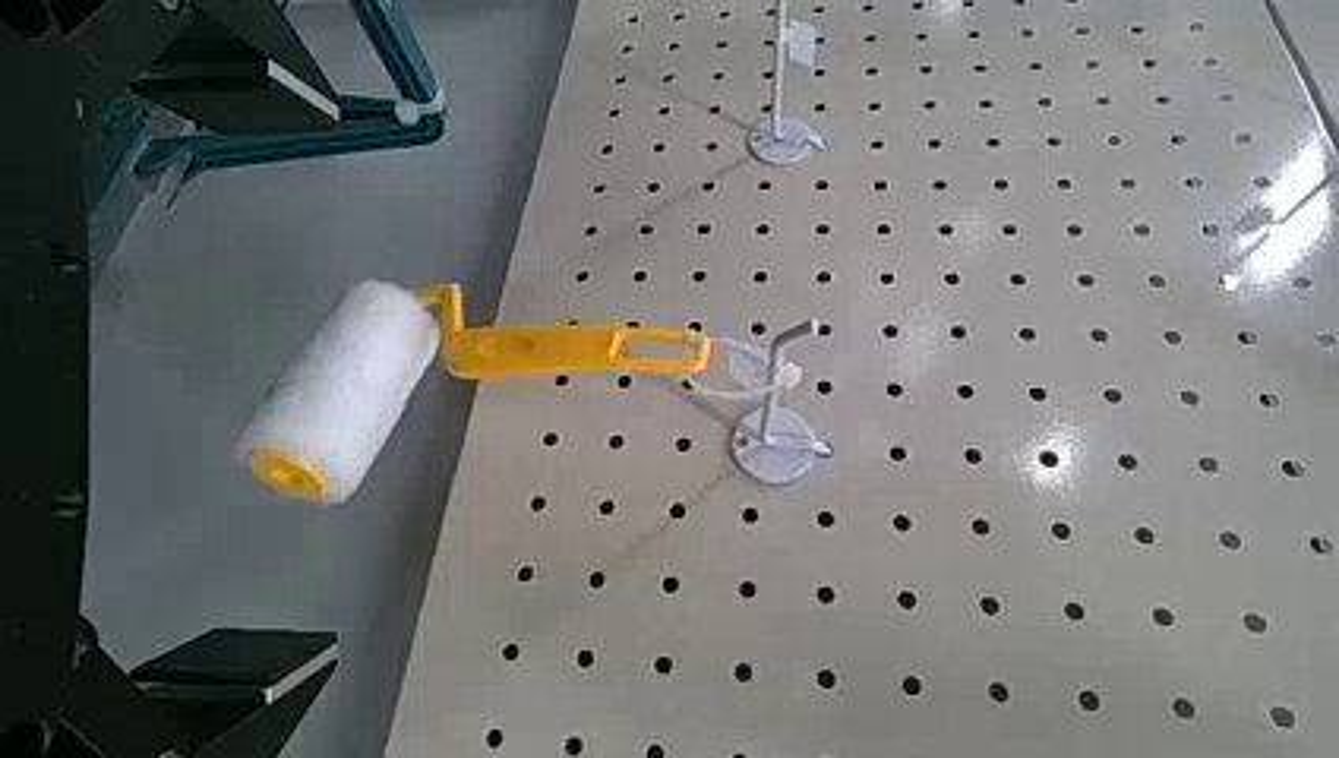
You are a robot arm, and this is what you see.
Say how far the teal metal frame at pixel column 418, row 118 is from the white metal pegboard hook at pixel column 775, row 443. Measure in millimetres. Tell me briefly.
Straight line: 187 mm.
